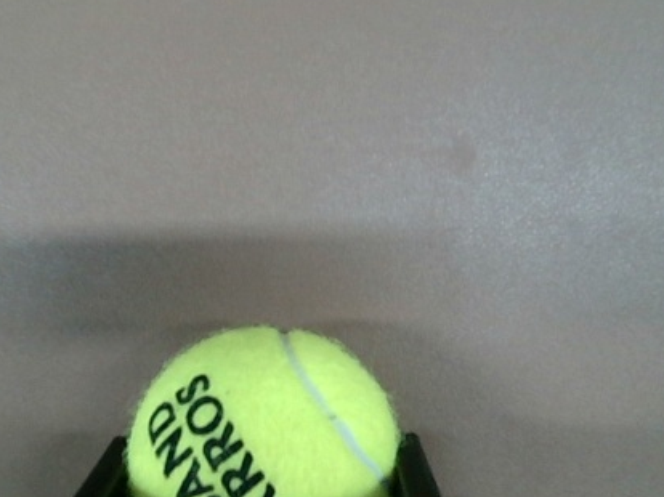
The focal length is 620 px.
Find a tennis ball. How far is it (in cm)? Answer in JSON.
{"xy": [265, 435], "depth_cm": 12.3}
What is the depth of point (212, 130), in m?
0.183
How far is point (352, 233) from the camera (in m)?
0.179
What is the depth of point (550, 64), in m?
0.176
